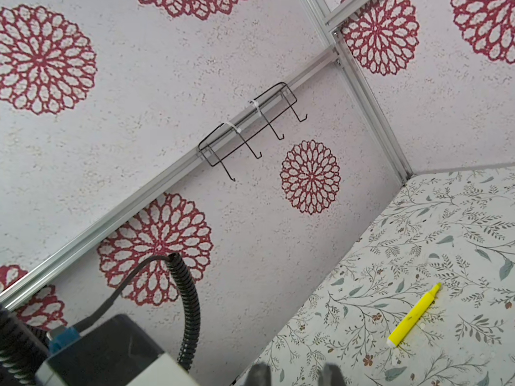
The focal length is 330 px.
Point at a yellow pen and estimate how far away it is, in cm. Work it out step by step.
Pixel: (429, 297)
Endpoints: (389, 346), (439, 283)
Span in pixels = √((439 − 389)² + (346 − 283)²) = 80 px
Real span ≈ 12.3 cm
Depth = focal length × real span / span in pixels = 330 × 12.3 / 80 = 50.7 cm
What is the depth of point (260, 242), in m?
0.747
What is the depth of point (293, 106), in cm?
78.6
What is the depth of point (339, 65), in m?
0.845
